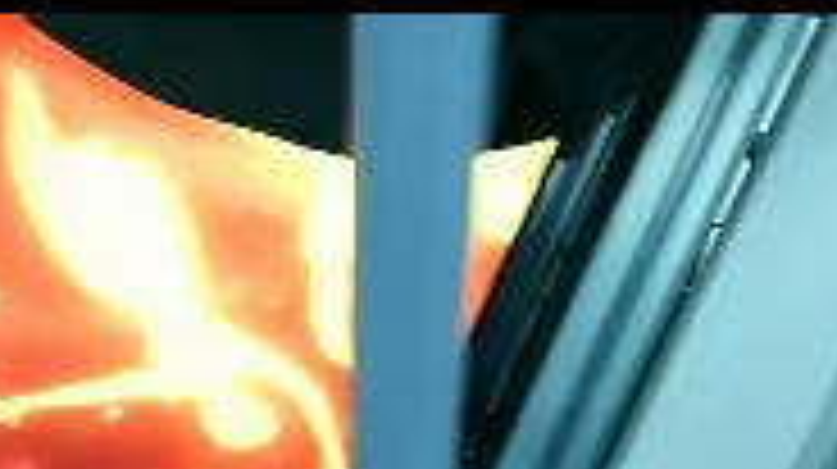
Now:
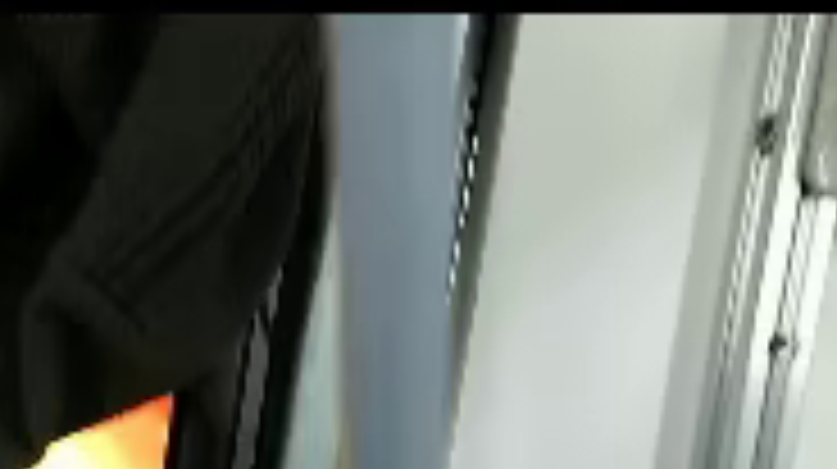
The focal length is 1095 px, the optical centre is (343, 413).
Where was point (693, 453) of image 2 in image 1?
out of view
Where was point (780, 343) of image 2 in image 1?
out of view
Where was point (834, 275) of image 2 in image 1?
out of view
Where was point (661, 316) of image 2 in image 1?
out of view
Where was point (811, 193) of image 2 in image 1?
out of view
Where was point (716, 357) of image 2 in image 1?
out of view
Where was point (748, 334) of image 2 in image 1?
out of view
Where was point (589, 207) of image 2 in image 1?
out of view
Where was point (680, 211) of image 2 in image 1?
out of view
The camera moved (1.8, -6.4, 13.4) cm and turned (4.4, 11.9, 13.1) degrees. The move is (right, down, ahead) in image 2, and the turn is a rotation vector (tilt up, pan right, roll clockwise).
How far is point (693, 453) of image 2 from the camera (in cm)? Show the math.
In image 1: out of view, so can't triangulate
Depth ≈ 29.8 cm
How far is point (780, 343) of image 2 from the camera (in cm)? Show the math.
In image 1: out of view, so can't triangulate
Depth ≈ 29.2 cm
